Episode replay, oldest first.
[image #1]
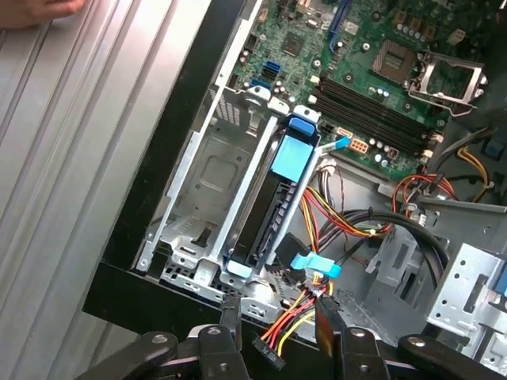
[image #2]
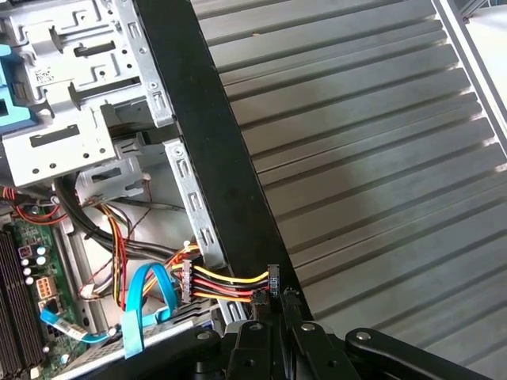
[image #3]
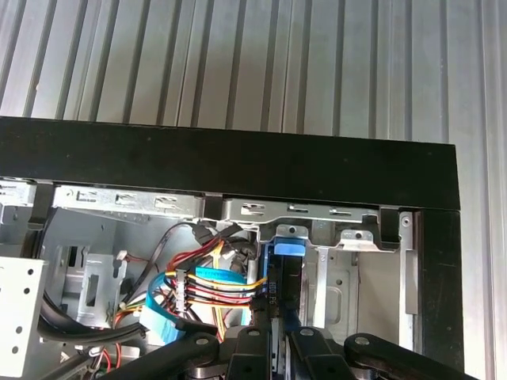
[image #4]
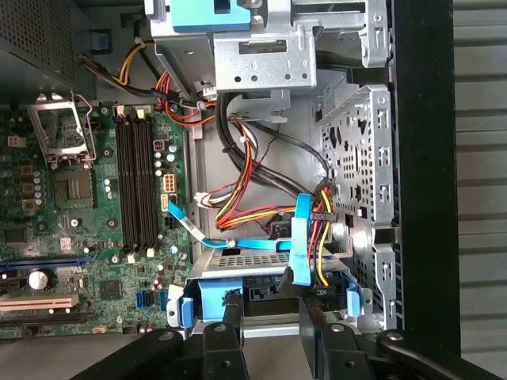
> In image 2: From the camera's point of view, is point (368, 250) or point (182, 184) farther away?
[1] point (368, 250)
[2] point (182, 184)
[1]
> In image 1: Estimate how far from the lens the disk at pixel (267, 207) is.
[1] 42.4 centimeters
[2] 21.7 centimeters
[2]
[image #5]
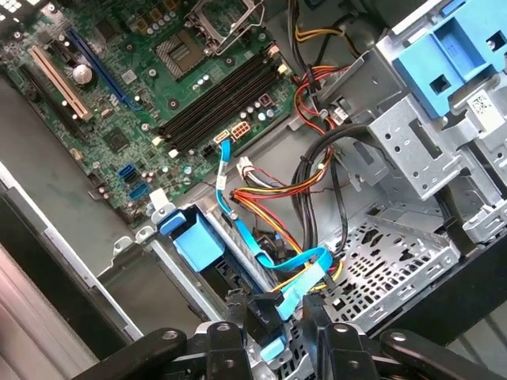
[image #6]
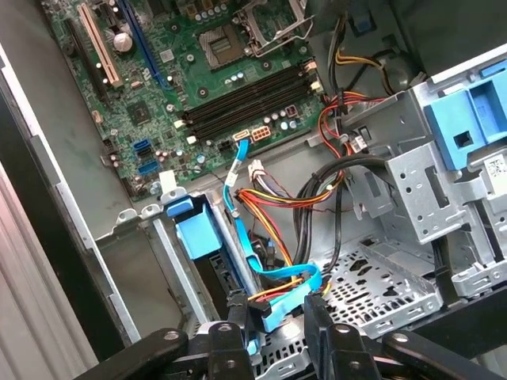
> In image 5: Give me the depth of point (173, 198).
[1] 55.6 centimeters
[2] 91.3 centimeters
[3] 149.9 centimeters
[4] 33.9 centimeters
[4]
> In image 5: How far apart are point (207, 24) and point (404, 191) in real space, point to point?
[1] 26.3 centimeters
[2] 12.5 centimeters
[1]
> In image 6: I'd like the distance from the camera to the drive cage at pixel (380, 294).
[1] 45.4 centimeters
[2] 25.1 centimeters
[2]
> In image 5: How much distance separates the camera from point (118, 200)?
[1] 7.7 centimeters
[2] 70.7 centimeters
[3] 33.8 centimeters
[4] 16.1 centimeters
[3]
